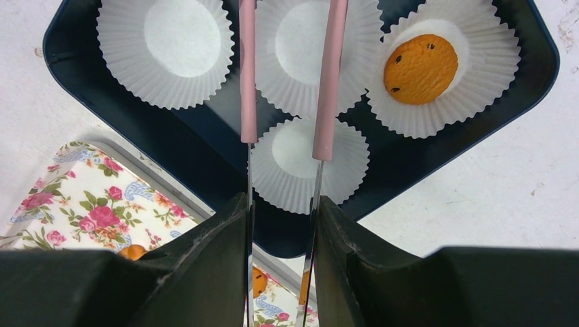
[INFO] point <481, 298> range from camera: 3.0 centimetres
[INFO] 3D distance between point <481, 298> and point <361, 201>: 15.9 centimetres
[INFO] point <43, 231> depth (from camera): 27.3 centimetres
